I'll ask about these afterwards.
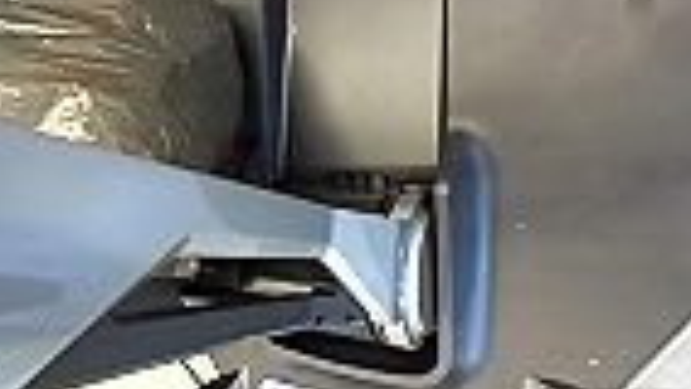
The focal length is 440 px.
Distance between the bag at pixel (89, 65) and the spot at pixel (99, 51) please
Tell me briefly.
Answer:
Best guess: 1.3 cm.
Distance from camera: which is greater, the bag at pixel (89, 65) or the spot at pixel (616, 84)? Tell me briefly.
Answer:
The spot at pixel (616, 84) is the farther one.
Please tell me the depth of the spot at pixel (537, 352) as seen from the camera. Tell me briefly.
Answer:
Approximately 35.2 cm.
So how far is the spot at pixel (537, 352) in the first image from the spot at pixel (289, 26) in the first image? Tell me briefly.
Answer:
roughly 39.6 cm
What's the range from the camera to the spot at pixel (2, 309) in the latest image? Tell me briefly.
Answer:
11.7 cm or so.
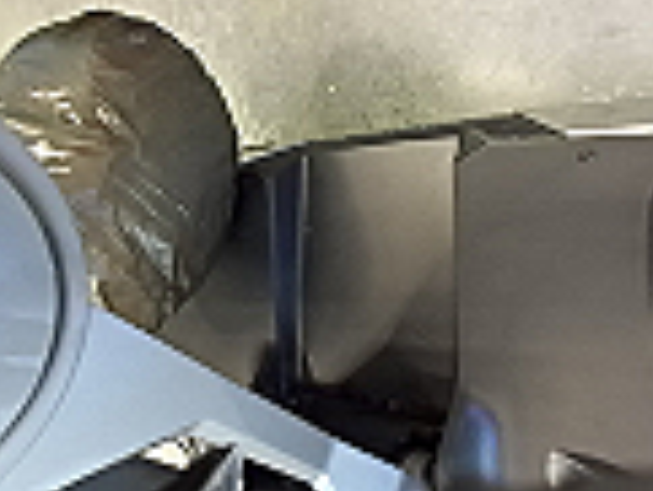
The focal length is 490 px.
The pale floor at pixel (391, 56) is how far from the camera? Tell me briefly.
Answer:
About 64.9 cm from the camera.
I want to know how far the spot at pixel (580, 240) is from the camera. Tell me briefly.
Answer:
It's roughly 31.8 cm from the lens.
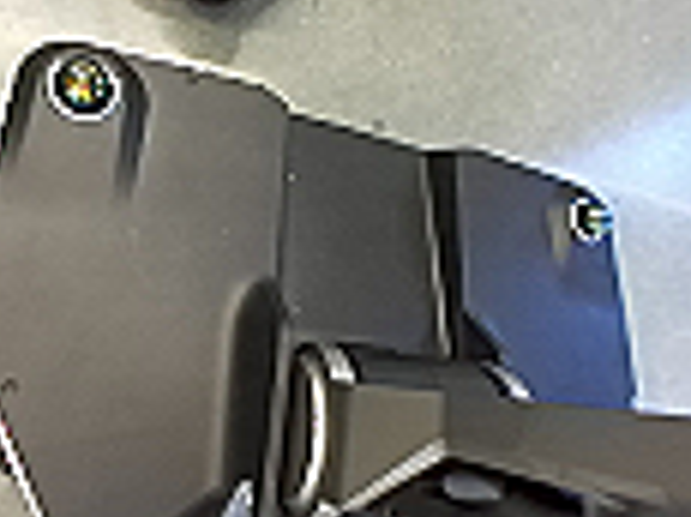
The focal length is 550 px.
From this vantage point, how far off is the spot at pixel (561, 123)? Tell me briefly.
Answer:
110.3 cm from the camera.
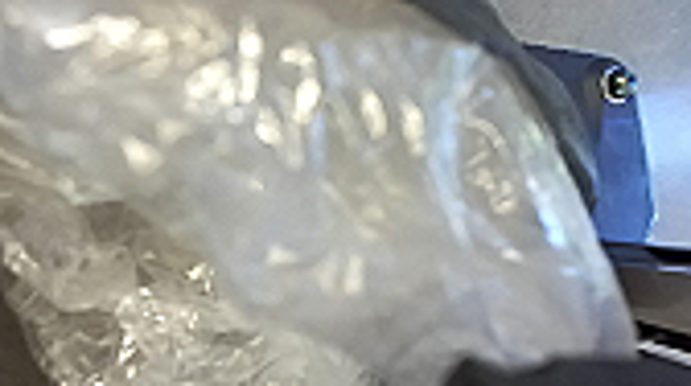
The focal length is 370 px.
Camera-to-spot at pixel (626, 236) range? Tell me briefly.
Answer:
Estimated at 54.5 cm.
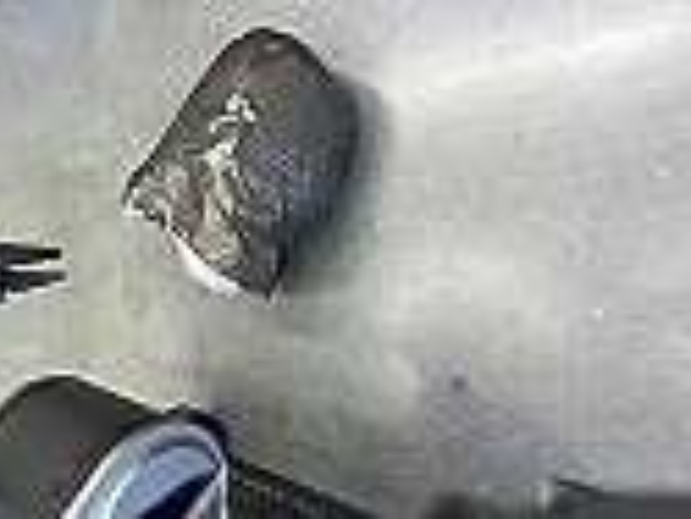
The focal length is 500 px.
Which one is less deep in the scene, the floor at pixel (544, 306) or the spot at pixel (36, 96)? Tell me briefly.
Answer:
The floor at pixel (544, 306) is the nearer one.
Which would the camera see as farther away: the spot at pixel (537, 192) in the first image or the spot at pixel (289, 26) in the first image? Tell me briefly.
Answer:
the spot at pixel (289, 26) in the first image
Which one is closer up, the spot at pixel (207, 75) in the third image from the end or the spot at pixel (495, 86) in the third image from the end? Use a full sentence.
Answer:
The spot at pixel (207, 75) in the third image from the end is the nearer one.
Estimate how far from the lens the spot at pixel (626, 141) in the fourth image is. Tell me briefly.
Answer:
It's roughly 57.2 cm from the lens.
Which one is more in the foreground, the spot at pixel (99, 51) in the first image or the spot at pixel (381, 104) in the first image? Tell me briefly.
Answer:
The spot at pixel (99, 51) in the first image.
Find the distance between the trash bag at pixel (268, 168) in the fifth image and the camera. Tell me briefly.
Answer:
It's about 60.5 cm away.
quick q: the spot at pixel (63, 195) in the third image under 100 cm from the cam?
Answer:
yes
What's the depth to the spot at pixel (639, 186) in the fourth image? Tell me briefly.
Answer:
Maybe 56.5 cm.
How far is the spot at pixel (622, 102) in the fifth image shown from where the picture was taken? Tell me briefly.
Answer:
It's roughly 55.2 cm from the lens.
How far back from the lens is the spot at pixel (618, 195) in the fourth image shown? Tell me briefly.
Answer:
It's roughly 55.6 cm from the lens.
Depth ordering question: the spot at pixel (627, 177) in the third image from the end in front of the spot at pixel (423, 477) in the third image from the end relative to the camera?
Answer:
no
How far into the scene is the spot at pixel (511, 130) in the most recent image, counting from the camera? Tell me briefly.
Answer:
It's about 61.1 cm away.
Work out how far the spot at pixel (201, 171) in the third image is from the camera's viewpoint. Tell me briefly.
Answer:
Looks like 45.6 cm.
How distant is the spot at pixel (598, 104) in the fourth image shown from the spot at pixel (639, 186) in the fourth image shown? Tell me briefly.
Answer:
About 14.0 cm apart.
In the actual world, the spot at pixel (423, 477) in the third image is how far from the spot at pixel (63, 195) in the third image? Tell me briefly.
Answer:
About 32.6 cm.
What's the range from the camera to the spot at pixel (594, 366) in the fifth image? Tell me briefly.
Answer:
Estimated at 55.2 cm.
